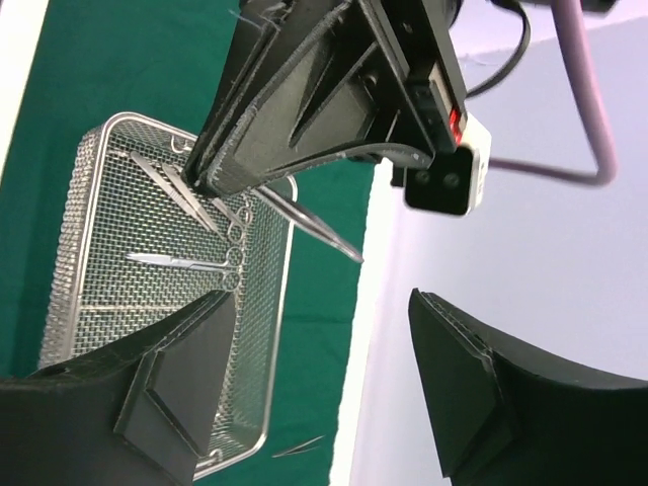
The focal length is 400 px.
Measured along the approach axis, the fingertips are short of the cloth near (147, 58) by 34 cm.
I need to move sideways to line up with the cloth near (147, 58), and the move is 18 cm left.
